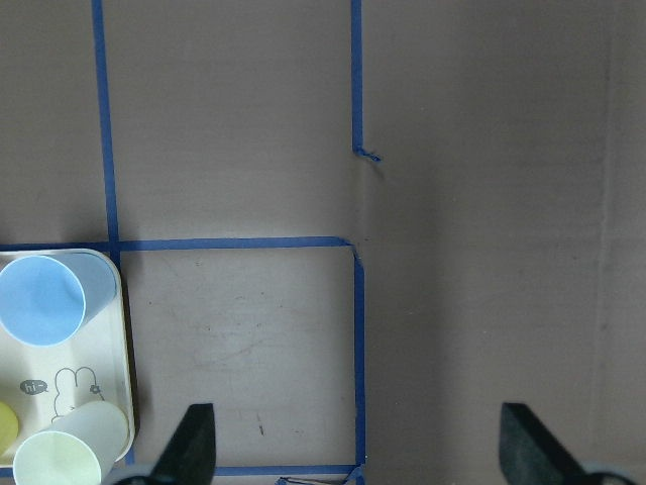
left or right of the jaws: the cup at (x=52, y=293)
Relative to the gripper, the cup at (x=52, y=293) is on the left.

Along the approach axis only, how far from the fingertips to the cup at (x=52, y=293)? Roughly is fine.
Moving straight along its axis, the tool tip reaches the level of the cup at (x=52, y=293) after 284mm.

